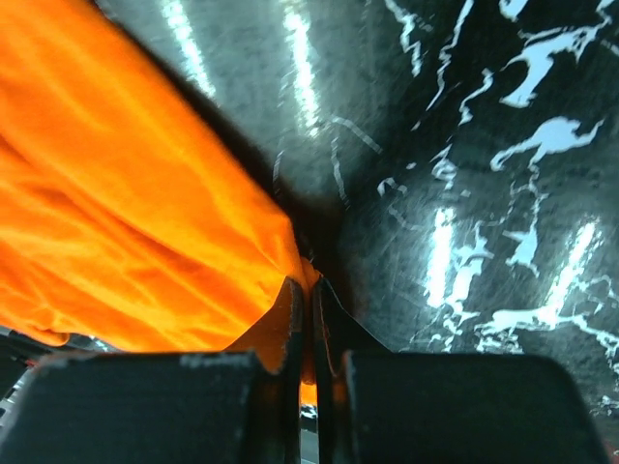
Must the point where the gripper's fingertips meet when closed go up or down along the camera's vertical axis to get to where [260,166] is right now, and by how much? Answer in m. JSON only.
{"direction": "up", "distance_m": 0.043}

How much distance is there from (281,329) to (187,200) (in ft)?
0.234

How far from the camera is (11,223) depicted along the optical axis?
19.4cm

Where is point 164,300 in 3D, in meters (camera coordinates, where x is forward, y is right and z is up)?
(0.196, -0.077, -0.033)

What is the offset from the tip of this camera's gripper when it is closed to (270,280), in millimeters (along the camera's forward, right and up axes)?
(6, -16, 1)

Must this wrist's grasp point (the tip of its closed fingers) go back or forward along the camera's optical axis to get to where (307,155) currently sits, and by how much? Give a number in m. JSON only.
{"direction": "back", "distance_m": 0.032}

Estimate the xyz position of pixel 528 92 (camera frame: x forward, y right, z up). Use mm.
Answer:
(84, 48, 32)

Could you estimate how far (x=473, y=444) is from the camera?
2.9 cm

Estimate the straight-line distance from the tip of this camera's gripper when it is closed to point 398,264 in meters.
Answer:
0.036

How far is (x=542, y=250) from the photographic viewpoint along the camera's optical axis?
4.54 inches

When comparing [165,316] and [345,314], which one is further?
[165,316]

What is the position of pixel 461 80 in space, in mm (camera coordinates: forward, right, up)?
(87, 34, 36)

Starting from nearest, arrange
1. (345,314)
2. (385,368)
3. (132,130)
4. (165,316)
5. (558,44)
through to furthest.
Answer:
(385,368) → (558,44) → (345,314) → (132,130) → (165,316)

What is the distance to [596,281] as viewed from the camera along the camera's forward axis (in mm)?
117

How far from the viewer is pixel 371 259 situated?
144 mm

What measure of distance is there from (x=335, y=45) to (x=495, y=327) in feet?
0.401

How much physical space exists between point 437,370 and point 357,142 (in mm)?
85

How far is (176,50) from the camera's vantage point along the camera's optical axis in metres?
0.105

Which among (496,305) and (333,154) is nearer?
(333,154)

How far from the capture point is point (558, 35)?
7.5 centimetres

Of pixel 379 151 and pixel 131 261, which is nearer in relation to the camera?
pixel 379 151

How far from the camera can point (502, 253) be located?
121 millimetres

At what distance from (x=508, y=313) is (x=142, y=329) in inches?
8.46

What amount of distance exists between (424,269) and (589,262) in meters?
0.050

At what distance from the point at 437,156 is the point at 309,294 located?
0.058 m

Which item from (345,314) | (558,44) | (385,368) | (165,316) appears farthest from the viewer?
(165,316)

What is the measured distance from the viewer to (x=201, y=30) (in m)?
0.098
